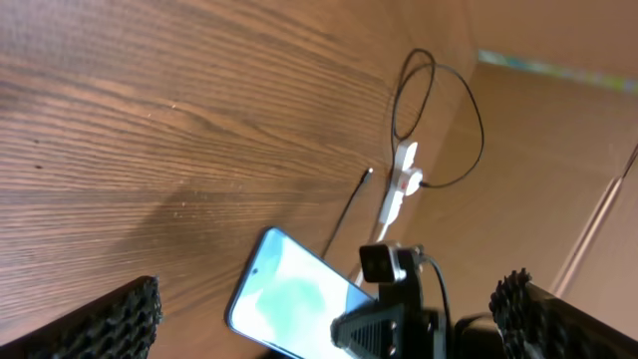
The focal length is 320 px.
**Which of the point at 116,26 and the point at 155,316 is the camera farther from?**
point at 116,26

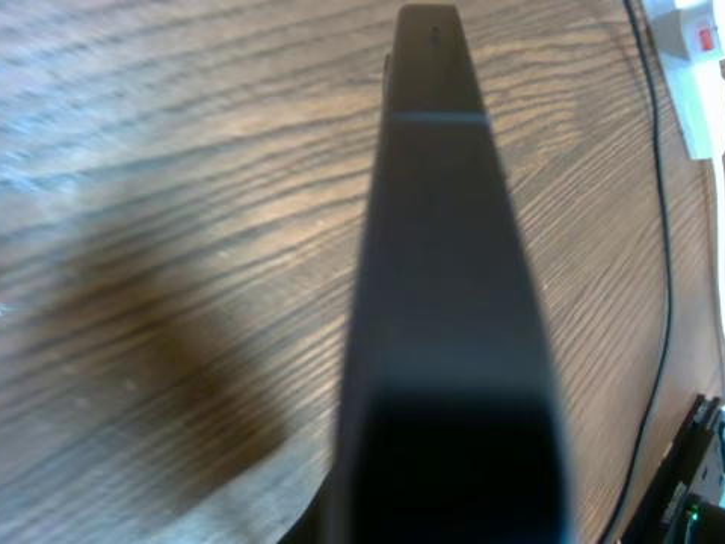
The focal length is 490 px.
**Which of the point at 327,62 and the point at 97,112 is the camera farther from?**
point at 327,62

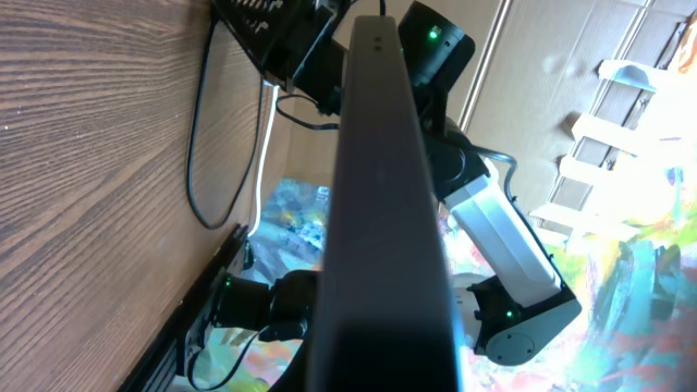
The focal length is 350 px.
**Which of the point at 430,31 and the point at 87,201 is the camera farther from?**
point at 430,31

